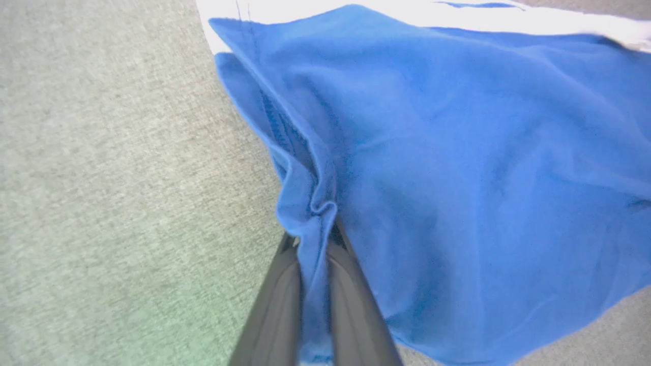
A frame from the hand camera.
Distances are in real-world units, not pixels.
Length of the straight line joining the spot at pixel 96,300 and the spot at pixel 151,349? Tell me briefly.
Approximately 1.2 inches.
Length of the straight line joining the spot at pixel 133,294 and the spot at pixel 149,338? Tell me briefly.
Approximately 0.7 inches.
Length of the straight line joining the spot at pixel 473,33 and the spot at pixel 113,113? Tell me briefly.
Approximately 7.8 inches.
